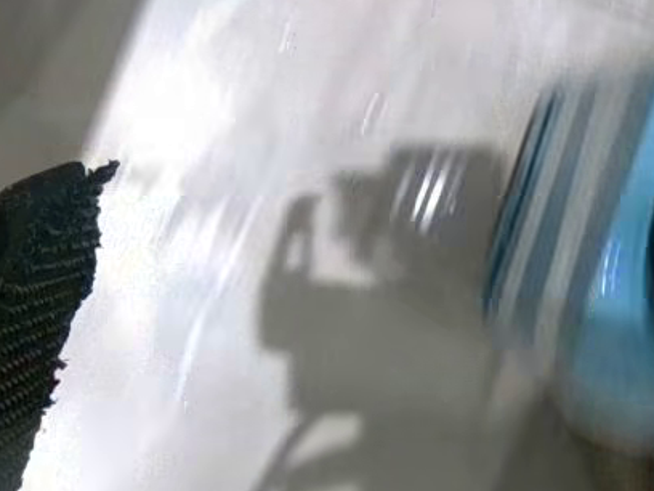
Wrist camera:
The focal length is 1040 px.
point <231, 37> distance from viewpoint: 43 cm
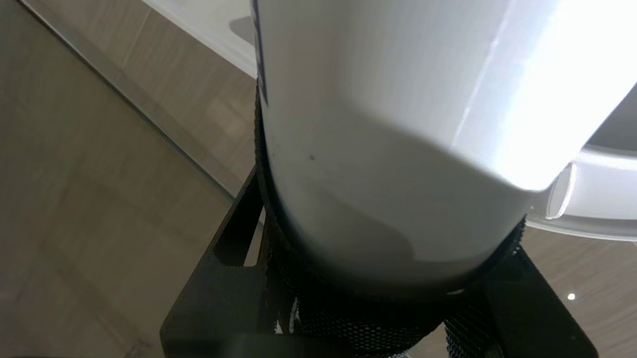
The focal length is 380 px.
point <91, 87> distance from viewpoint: 75 cm
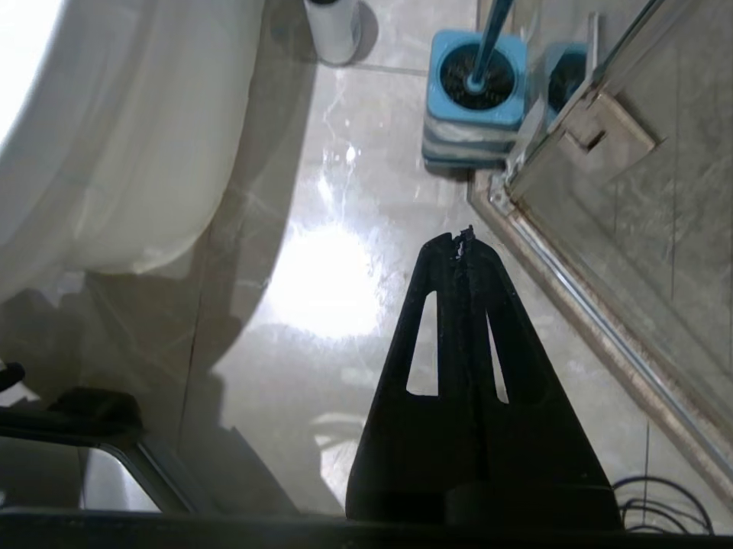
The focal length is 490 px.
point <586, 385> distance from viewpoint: 63 cm
